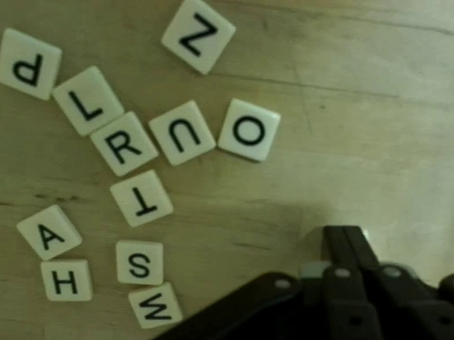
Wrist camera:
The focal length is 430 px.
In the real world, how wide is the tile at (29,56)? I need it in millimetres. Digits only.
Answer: 20
